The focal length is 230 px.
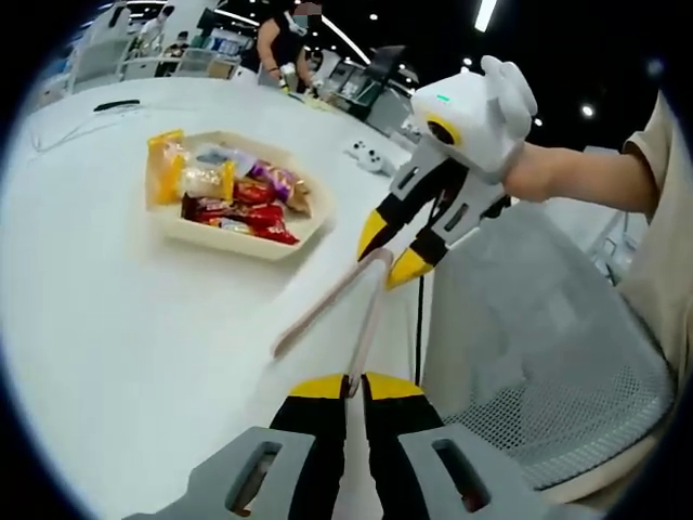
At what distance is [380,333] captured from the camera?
0.195m

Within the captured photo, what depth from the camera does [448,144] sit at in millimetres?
130

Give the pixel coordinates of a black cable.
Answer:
[419, 325]

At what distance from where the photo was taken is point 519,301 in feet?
0.746

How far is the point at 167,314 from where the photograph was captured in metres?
0.106

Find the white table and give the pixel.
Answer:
[130,325]

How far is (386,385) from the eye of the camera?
0.090 metres

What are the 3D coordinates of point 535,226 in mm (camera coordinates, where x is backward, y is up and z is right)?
(-285, 63, 304)

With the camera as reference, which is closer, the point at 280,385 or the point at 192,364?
the point at 192,364

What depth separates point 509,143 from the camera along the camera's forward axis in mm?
107

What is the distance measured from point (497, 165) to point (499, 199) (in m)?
0.034

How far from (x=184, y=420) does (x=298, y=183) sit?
0.252 m

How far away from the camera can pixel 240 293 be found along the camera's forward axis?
149 millimetres

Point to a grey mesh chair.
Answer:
(541, 347)

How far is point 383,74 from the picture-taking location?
4.662 ft

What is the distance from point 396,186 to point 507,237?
0.250 m

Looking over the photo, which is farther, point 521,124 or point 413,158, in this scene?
point 413,158

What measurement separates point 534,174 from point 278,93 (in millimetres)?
1266

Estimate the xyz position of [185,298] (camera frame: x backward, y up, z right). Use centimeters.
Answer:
(-12.1, -2.2, -10.8)

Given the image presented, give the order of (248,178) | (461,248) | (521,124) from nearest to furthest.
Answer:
(521,124) < (248,178) < (461,248)
